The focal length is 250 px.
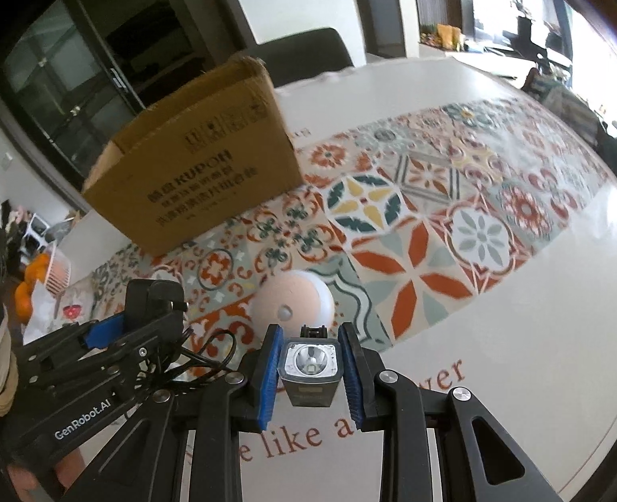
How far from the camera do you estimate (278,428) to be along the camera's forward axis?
0.544 ft

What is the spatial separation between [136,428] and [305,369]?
0.066 metres

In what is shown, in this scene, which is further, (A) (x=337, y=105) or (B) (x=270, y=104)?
(A) (x=337, y=105)

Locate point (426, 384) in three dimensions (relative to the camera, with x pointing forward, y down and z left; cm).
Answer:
(15.8, 10.3, -9.4)

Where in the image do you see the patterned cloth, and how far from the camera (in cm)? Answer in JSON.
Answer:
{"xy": [406, 232], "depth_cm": 23.1}

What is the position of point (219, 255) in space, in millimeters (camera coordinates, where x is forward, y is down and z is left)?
(274, 4, 103)

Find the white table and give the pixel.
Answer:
(526, 371)

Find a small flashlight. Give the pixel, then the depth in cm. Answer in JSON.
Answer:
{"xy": [311, 364], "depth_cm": 8.9}

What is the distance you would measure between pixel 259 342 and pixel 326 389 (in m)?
0.133

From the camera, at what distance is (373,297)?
0.207 m

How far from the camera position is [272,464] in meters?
0.148

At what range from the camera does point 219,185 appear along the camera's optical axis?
24.8cm

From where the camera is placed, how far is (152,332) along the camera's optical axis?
11.6cm

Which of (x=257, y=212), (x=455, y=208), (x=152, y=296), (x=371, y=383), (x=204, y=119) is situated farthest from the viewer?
(x=257, y=212)

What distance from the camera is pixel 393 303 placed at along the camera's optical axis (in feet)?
0.653

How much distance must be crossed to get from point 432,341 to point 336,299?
9.1 cm

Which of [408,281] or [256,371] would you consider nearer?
[256,371]

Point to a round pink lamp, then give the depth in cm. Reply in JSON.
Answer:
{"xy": [293, 304], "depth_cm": 18.6}

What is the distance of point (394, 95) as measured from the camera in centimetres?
38.1

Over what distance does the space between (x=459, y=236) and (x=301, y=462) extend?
0.254 metres

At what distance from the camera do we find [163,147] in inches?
7.33
